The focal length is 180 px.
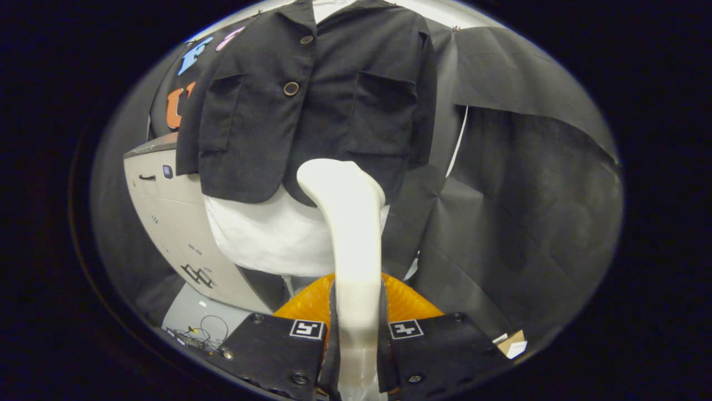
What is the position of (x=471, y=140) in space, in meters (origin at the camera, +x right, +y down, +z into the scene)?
(0.495, -0.320, 0.644)

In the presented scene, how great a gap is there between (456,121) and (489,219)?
1.704 ft

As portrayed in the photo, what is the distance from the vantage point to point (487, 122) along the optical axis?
1.737 feet

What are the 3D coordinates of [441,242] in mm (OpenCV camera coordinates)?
(397, 223, 799)

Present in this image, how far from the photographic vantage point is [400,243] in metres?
0.923

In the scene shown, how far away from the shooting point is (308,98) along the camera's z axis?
0.204m

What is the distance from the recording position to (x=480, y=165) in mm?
611

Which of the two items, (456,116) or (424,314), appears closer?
(424,314)

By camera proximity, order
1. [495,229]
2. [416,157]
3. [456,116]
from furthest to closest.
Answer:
1. [456,116]
2. [495,229]
3. [416,157]

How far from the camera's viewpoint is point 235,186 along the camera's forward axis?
23.1 cm

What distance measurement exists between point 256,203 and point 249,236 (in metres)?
0.081

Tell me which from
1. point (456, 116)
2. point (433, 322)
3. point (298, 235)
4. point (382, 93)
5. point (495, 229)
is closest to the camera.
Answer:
point (433, 322)

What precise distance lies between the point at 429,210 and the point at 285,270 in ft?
2.414

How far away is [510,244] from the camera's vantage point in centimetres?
45.9

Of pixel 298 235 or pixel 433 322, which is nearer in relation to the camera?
pixel 433 322

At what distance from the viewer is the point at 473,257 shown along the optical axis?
0.624 m

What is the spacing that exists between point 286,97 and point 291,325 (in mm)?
280

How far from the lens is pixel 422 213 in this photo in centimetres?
86.0

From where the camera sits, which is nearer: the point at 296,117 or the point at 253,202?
the point at 296,117

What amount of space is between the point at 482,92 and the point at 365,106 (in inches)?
24.06

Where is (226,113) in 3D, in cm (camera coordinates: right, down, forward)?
(-20.9, -15.8, 18.0)

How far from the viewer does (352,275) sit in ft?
0.330

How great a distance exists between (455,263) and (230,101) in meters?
0.976
